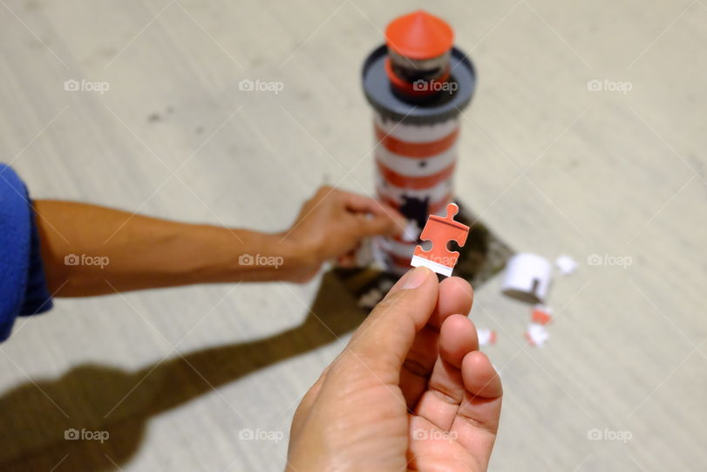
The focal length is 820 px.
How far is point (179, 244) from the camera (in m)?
0.799
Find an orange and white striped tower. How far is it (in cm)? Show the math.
Position in the image: (415, 123)
Endpoints: (404, 270), (420, 10)
Apparent size = √((420 - 404)² + (270 - 10)²) = 260 px
Physical size ≈ 25.0 cm
Distance = focal length · physical size / apparent size = 820 · 25.0 / 260 = 78.8 cm
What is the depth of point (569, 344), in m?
0.897
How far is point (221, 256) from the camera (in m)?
0.817
